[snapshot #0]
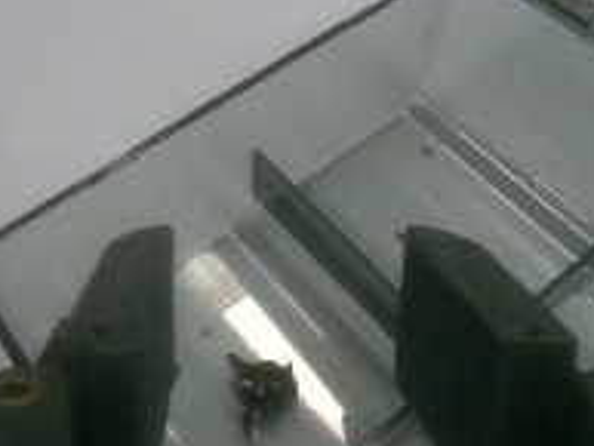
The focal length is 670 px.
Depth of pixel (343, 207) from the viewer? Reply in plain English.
Its depth is about 166 mm.
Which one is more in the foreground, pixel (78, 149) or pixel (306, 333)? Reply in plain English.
pixel (306, 333)
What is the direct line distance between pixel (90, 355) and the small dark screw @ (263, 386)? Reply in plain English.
roughly 76 mm
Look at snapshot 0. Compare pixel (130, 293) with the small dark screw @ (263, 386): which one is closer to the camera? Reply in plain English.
Pixel (130, 293).
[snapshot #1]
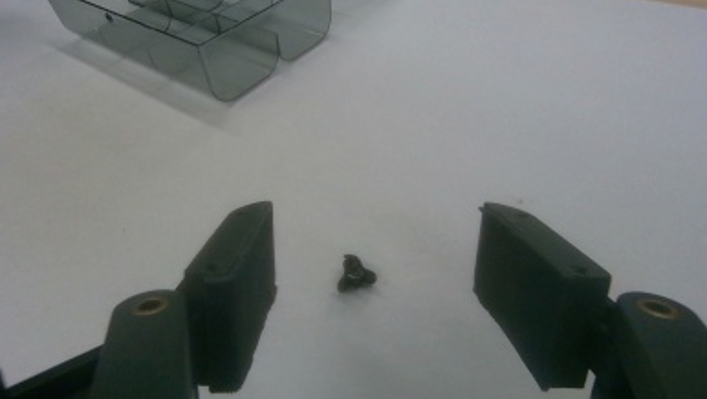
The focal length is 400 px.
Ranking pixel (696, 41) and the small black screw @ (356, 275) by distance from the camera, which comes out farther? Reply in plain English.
Pixel (696, 41), I'd say.
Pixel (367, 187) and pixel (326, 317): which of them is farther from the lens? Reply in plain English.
Pixel (367, 187) is further away.
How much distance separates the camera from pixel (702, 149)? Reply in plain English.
228 mm.
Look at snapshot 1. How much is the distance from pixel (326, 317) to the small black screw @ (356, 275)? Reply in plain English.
I get 21 mm.
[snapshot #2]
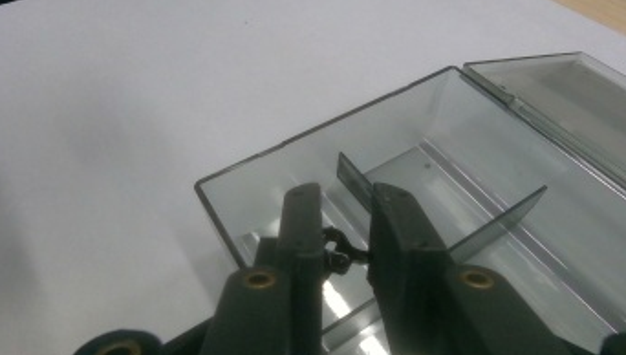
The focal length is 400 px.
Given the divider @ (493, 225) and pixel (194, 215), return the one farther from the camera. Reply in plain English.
Pixel (194, 215) is more distant.
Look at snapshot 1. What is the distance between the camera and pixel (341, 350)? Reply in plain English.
Maybe 156 mm.
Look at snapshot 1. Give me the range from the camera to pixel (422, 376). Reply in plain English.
Roughly 150 mm from the viewpoint.
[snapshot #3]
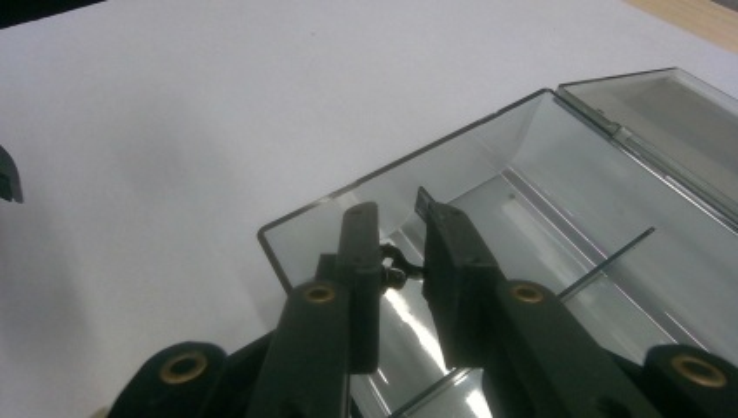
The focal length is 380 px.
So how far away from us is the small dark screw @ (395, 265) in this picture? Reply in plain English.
I'd say 96 mm.
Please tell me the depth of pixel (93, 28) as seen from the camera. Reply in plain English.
It's 256 mm away.
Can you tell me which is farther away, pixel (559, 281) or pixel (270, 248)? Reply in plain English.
Pixel (559, 281), by depth.
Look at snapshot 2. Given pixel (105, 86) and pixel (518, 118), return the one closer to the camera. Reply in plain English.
I'd say pixel (518, 118).
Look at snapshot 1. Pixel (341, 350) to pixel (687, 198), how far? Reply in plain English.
189 mm or so.
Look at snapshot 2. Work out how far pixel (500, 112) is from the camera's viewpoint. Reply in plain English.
Close to 169 mm.
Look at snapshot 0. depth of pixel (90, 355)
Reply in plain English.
Close to 69 mm.
